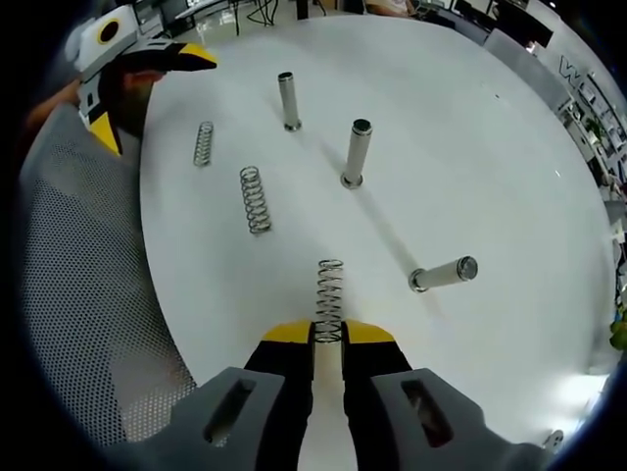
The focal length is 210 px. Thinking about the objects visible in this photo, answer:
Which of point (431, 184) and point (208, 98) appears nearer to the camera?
point (431, 184)

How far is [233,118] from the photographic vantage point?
0.616 ft

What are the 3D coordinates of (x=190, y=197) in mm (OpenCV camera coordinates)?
(-116, -31, 156)

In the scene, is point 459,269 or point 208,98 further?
point 208,98

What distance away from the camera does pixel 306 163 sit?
0.16 metres

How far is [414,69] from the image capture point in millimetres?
235

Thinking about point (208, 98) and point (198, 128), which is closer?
point (198, 128)

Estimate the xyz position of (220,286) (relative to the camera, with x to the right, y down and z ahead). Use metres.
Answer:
(-0.072, 0.038, 0.132)

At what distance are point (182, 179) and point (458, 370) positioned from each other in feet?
0.96

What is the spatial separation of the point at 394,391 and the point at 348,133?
0.19 meters

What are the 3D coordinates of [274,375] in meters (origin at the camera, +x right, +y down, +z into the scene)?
(-0.016, 0.049, 0.057)

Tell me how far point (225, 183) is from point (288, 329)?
0.420 feet

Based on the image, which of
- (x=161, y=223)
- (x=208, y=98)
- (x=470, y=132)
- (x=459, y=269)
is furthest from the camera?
(x=208, y=98)

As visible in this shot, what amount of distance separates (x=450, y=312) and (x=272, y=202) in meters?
0.16

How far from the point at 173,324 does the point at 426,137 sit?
286mm

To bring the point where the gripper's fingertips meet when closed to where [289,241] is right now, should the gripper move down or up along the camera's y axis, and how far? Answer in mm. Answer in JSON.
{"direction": "up", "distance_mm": 55}

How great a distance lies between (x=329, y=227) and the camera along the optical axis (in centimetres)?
14.5

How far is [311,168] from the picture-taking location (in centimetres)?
16.1

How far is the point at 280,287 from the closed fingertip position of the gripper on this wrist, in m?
0.04

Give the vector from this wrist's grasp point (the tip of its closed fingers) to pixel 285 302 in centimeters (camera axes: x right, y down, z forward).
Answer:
(-2.7, -1.6, 0.3)

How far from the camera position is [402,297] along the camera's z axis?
12.8 cm

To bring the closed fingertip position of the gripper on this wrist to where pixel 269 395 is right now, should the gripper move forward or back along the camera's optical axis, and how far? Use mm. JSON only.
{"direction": "back", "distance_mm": 79}

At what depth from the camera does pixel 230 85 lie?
0.21 m

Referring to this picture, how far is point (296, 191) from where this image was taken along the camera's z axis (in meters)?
0.15

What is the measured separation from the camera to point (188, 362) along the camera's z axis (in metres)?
0.11

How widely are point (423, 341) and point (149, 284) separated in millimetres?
230

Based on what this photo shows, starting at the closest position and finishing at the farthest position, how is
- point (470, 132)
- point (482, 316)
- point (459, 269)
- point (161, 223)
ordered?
point (459, 269) → point (482, 316) → point (161, 223) → point (470, 132)
